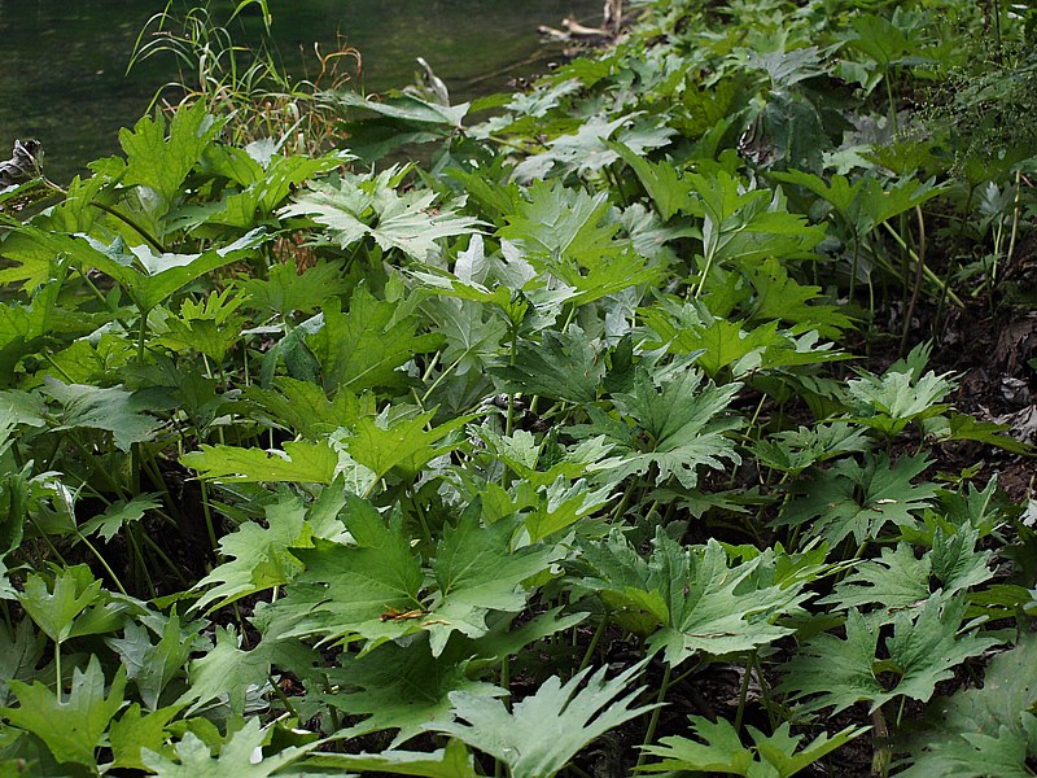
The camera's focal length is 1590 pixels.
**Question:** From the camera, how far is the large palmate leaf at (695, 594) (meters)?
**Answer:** 2.026 m

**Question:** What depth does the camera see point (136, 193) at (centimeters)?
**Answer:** 279.6 cm

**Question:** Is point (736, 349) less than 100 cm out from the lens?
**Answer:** no

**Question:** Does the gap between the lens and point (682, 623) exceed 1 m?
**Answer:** yes

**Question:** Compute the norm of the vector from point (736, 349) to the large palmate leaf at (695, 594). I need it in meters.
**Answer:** 0.491 m

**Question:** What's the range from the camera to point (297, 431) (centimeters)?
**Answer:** 234.9 cm

